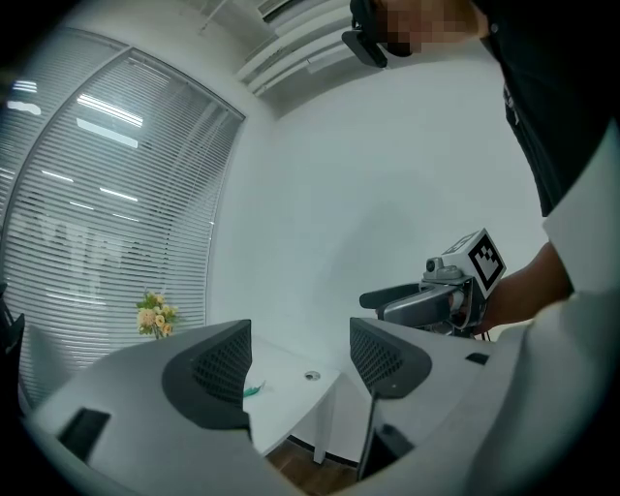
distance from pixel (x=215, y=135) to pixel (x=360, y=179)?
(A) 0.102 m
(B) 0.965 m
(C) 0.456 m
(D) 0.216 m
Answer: (B)
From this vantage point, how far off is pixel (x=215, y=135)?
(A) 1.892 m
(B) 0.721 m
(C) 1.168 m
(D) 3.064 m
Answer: (B)
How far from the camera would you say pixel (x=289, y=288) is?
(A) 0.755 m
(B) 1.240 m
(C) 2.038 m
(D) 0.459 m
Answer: (A)
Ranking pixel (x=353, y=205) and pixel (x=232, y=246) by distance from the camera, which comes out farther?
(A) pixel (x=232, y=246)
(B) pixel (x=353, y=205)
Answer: (A)
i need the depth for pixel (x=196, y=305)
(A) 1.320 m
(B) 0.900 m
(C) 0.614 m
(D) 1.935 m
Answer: (C)
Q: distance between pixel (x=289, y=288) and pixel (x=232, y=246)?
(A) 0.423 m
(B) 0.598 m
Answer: (A)
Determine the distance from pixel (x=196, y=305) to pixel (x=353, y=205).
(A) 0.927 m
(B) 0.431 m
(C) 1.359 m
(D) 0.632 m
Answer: (A)
